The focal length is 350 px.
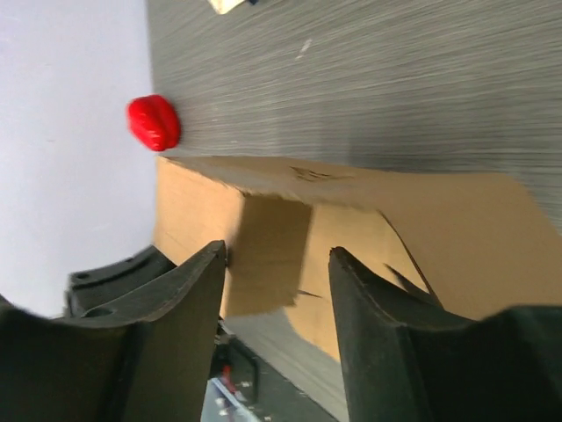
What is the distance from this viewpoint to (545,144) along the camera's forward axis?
190 millimetres

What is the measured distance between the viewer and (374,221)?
0.222 m

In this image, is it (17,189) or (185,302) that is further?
(17,189)

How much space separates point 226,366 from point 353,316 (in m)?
0.489

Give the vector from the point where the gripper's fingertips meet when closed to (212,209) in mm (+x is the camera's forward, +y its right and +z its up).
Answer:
(12, -30, 18)

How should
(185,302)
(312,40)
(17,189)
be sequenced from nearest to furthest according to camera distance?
(185,302), (312,40), (17,189)

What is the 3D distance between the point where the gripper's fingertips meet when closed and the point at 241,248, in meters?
0.015

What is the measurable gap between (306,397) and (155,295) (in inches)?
14.55

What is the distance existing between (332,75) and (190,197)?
189 millimetres

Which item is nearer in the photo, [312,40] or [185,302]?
[185,302]

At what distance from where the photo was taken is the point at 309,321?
0.372 meters

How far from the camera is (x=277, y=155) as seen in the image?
379mm

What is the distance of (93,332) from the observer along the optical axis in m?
0.047

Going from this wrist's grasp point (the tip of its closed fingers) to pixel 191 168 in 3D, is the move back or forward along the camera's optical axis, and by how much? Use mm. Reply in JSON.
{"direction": "forward", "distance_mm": 35}

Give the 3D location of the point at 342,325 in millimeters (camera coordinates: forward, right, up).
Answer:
(118, 21, -40)

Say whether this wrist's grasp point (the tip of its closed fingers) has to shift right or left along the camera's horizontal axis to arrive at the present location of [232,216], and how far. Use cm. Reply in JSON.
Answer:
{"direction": "left", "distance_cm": 1.9}

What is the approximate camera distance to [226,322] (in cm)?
53.5

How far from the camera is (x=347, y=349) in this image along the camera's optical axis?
0.108 meters

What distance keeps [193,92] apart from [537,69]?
1.436 ft

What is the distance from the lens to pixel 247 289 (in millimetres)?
156

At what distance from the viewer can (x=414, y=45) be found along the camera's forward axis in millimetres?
241

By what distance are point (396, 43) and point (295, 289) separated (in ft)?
0.644

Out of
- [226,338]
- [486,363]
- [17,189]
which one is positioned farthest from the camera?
[17,189]

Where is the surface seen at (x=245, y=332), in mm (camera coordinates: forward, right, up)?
(491, -53, -174)

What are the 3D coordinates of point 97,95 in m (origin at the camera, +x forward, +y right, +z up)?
(0.637, -0.345, 0.215)

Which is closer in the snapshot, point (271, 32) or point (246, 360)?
point (271, 32)
